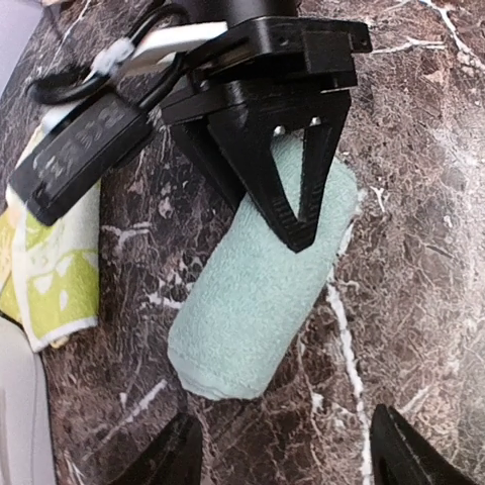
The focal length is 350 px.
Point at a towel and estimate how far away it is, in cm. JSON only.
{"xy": [257, 290], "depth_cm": 15.7}
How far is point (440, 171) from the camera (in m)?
0.202
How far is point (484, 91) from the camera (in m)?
0.206
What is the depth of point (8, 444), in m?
0.165
